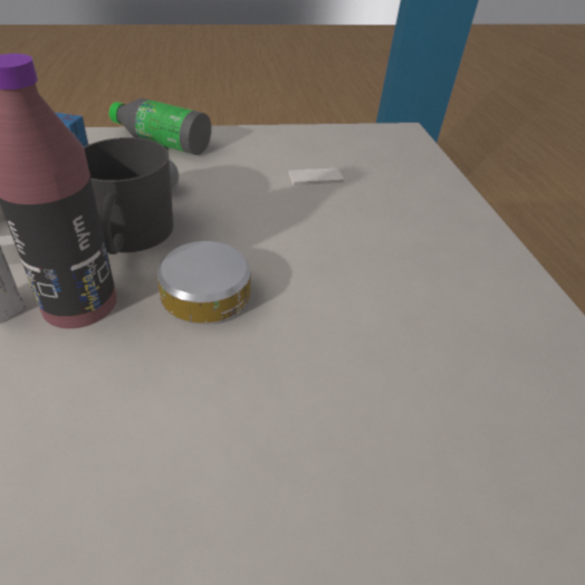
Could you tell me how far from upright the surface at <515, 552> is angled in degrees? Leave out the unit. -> 90
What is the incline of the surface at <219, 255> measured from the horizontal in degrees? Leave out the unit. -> 0
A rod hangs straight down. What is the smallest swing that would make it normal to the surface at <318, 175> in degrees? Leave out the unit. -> 2
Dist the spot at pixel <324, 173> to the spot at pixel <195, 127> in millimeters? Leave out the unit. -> 184
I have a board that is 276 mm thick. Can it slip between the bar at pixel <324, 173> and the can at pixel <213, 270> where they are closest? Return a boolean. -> false
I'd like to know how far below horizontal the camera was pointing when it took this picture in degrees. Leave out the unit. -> 42
